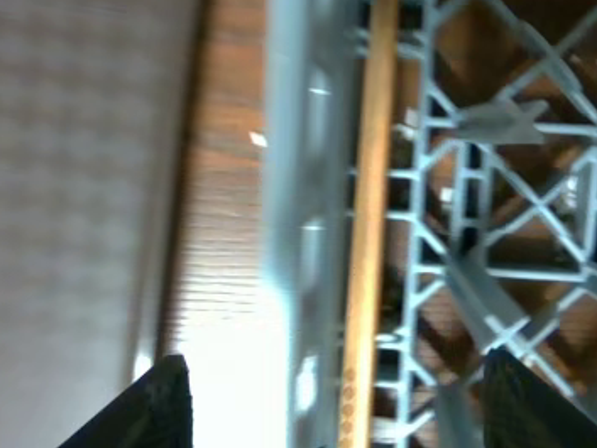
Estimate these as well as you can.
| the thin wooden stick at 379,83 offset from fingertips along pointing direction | 13cm |
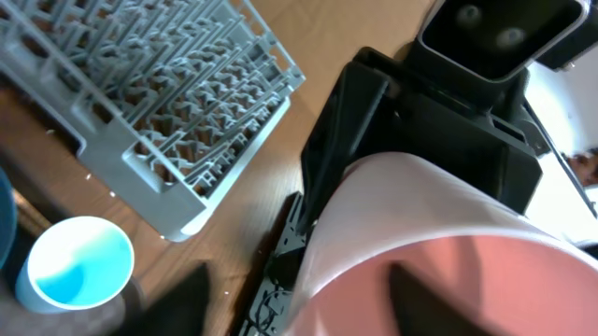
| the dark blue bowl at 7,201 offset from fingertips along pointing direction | 15cm |
